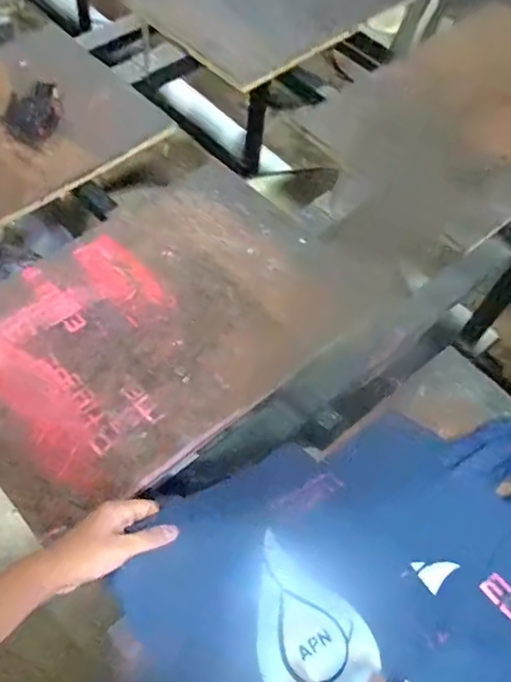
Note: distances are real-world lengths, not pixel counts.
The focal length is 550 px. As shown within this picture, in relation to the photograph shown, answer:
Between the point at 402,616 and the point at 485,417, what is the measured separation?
0.905 ft

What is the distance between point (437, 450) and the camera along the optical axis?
0.724 m

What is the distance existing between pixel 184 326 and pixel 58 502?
0.305m

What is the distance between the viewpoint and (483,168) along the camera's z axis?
1.179 meters

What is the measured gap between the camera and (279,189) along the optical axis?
1.766 meters

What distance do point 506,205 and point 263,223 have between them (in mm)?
516

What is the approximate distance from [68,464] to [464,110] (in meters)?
1.026

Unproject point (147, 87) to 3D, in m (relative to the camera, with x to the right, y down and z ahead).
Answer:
(-0.227, -0.515, 1.202)

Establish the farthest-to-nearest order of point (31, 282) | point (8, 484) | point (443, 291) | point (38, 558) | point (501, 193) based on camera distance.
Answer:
1. point (501, 193)
2. point (443, 291)
3. point (31, 282)
4. point (8, 484)
5. point (38, 558)

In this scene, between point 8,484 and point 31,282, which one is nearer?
point 8,484

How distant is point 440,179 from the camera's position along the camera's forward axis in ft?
3.984

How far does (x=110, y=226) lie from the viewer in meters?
0.944

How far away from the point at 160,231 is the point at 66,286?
0.183m

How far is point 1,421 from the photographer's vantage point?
0.689m

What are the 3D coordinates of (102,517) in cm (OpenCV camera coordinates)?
(-14.5, 16.7, 49.3)

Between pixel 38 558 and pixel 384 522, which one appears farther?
pixel 384 522

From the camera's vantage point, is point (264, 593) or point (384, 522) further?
point (384, 522)

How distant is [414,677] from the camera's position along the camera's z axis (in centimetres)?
59.7

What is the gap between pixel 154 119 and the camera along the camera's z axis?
1.052 metres

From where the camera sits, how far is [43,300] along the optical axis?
811 mm

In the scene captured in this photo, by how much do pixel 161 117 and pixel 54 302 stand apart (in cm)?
43.9

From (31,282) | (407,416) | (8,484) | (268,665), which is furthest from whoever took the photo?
(31,282)

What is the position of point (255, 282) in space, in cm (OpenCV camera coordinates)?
(-0.2, -8.8, 88.5)
